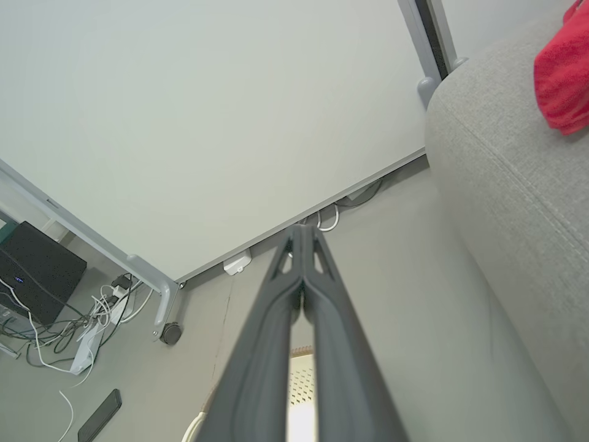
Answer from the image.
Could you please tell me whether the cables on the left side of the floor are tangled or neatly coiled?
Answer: The cables on the left are lying in a loose tangle.
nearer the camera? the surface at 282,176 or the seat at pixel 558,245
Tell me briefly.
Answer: Closer: the seat at pixel 558,245
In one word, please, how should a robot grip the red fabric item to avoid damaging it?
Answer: Gently
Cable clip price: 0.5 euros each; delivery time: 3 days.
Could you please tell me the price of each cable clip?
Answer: 0.5 euros each
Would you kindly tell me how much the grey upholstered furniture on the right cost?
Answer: I'm sorry, but the photo can't show what the grey furniture cost.
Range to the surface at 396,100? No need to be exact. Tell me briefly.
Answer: Approximately 67 centimeters.
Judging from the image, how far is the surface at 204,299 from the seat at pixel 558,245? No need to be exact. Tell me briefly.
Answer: Close to 96 centimeters.
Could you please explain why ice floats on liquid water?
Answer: Ice floats because it is less dense than liquid water.
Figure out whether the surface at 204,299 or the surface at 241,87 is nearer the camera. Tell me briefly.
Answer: Going with the surface at 241,87.
